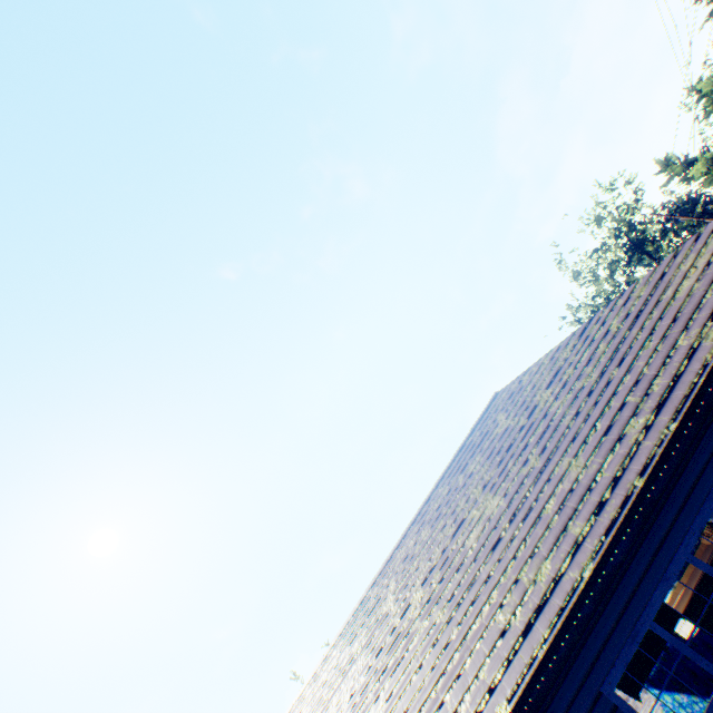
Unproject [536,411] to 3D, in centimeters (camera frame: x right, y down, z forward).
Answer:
(428, 131, 848)

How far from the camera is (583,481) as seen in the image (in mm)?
5676

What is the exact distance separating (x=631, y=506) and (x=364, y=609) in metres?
8.34

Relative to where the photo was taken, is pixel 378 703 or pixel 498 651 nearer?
pixel 498 651

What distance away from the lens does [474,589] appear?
6.41 meters

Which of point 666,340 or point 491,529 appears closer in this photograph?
point 666,340

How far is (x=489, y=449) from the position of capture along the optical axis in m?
9.46

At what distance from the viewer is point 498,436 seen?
9.48 metres

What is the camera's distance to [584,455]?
6.04 meters

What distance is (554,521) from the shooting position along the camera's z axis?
5.70 meters

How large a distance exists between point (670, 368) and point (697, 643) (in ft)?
35.2

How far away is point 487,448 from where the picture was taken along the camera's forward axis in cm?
962

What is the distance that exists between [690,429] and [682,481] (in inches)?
28.9

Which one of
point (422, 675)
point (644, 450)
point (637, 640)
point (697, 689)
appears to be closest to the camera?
point (637, 640)

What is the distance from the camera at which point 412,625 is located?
24.5 feet

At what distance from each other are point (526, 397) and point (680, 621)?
18816 millimetres

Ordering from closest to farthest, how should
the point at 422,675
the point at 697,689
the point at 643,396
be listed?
the point at 643,396
the point at 422,675
the point at 697,689

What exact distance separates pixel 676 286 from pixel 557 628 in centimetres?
625

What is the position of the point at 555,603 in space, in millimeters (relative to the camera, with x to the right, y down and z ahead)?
(2645, 3282, 4742)

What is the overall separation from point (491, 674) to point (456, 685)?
81 centimetres

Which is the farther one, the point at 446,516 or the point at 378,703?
the point at 446,516

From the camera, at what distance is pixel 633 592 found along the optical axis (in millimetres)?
4477

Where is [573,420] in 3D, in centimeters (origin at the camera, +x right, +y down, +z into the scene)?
(422, 125, 695)
